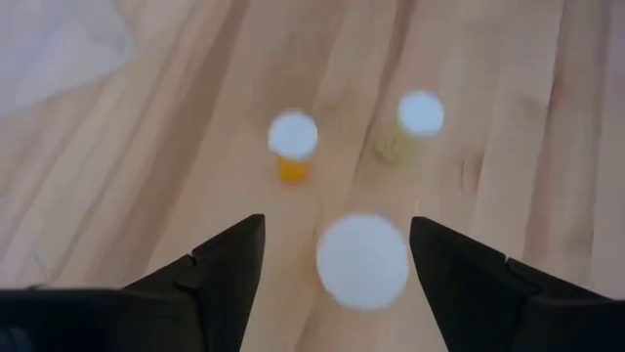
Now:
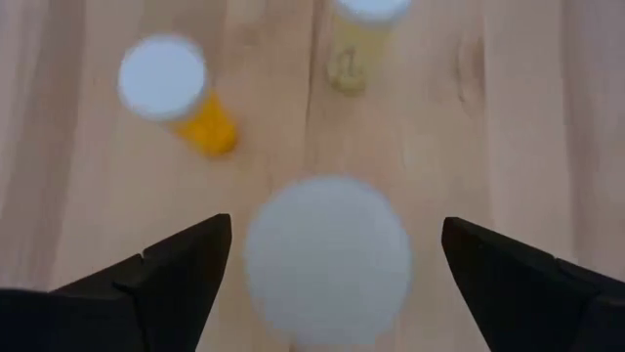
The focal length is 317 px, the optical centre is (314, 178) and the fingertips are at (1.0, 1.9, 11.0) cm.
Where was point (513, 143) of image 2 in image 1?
[490, 222]
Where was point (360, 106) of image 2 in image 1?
[392, 174]
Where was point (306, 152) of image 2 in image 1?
[348, 195]
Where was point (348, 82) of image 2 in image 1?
[388, 157]
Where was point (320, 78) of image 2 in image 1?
[370, 146]
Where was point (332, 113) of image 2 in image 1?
[372, 173]
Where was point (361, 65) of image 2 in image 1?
[400, 150]
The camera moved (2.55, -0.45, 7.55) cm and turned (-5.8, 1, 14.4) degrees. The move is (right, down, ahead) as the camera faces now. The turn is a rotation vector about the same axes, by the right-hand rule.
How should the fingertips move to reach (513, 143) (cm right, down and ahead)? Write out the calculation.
Match in image 1: (490, 222)
Lens distortion: small
Corrected for the turn = (490, 222) rotated by (5.8, -1, -14.4) degrees = (484, 146)
Disparity in x = 484 - 513 = -29 px
Pixels from centre = 484 - 314 = 170 px
Depth = (focal length × move right - pixels from centre × move ahead) / disparity = (317 × 2.55 - 170 × 7.55) / (-29) = (808.35 - 1283.5) / (-29) = -475.15 / (-29) = 16.4 cm
Right of the camera = (x - centre x) × depth / focal length = (513 - 314) × 16.4 / 317 = 10.3 cm
Down from the camera = (y - centre y) × depth / focal length = (143 - 178) × 16.4 / 317 = -1.8 cm
Offset = (right, down, depth) - fingertips = (10.3, -1.8, 16.4) - (1.0, 1.9, 11.0) = (9.3, -3.7, 5.4) cm
Between the fingers? no
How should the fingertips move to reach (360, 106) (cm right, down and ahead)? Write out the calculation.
Match in image 1: (392, 174)
Lens distortion: small
Corrected for the turn = (392, 174) rotated by (5.8, -1, -14.4) degrees = (379, 123)
Disparity in x = 379 - 360 = 19 px
Pixels from centre = 379 - 314 = 65 px
Depth = (focal length × move right - pixels from centre × move ahead) / disparity = (317 × 2.55 - 65 × 7.55) / 19 = (808.35 - 490.75) / 19 = 317.6 / 19 = 16.7 cm
Right of the camera = (x - centre x) × depth / focal length = (360 - 314) × 16.7 / 317 = 2.4 cm
Down from the camera = (y - centre y) × depth / focal length = (106 - 178) × 16.7 / 317 = -3.8 cm
Offset = (right, down, depth) - fingertips = (2.4, -3.8, 16.7) - (1.0, 1.9, 11.0) = (1.4, -5.7, 5.7) cm
Between the fingers? no
